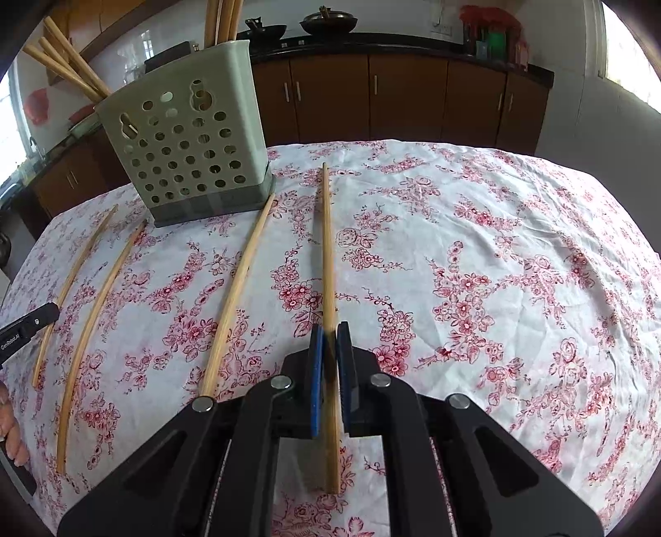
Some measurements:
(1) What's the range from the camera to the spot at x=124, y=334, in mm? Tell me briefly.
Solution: About 135mm.
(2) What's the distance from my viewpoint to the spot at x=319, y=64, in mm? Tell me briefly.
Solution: 923mm.
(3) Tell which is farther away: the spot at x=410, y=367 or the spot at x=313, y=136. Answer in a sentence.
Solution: The farther one is the spot at x=313, y=136.
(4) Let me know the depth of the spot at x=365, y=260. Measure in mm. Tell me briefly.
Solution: Somewhere near 166mm.
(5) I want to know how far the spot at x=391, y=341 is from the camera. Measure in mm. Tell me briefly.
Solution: 127mm, roughly.
